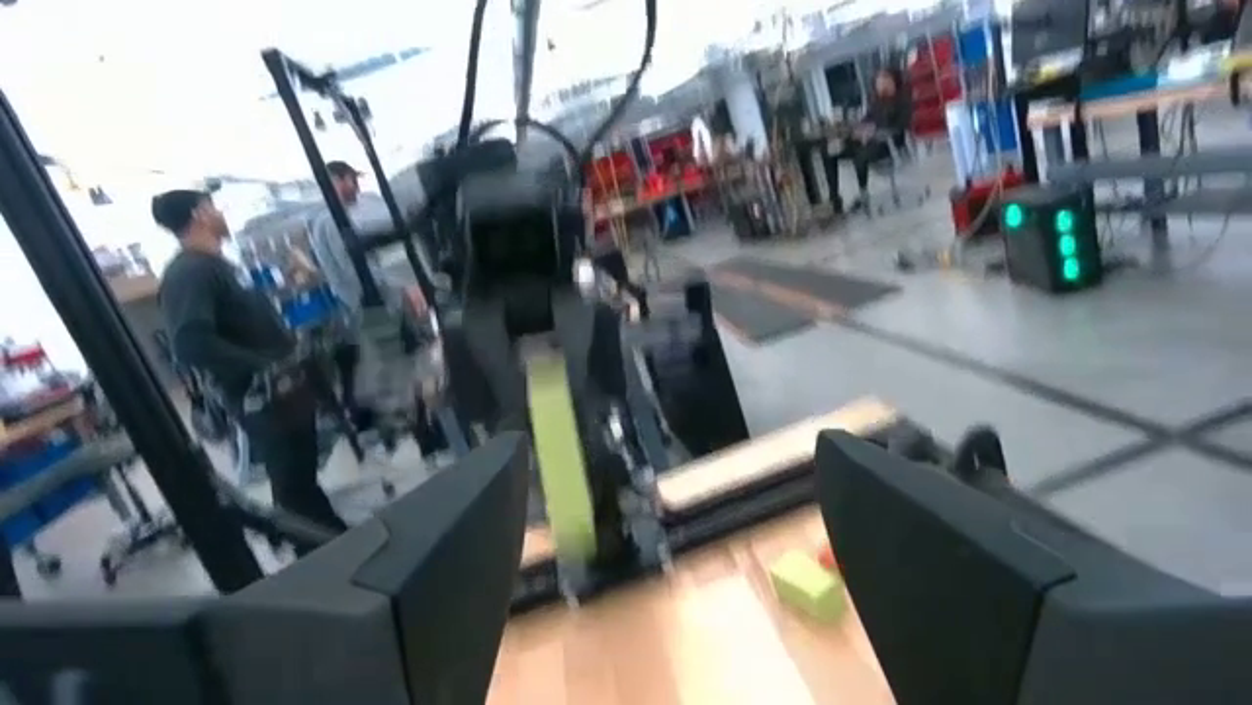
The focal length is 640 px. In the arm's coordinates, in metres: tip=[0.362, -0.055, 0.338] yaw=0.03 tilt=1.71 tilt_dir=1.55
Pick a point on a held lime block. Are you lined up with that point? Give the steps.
Held lime block: at (554, 461)
Where the gripper would land, going straight down: below the picture
Offset right in the picture ≈ -0.050 m
Offset up in the picture ≈ 0.119 m
Picture right, in the arm's axes = (cos(yaw), sin(yaw)) = (cos(0.03), sin(0.03)) = (1.000, 0.030)
Picture up, in the arm's axes = (-sin(yaw), cos(yaw)) = (-0.030, 1.000)
Move = offset right · picture right + offset up · picture up = -0.050 · (1.000, 0.030) + 0.119 · (-0.030, 1.000) = (-0.054, 0.117) m
New position = tip + move = (0.362, -0.055) + (-0.054, 0.117) = (0.308, 0.062) m
Distance to move = √((-0.054)² + 0.117²) = 0.129 m
Lined up (within 0.02 m)? 0.129 ≥ 0.02, so no
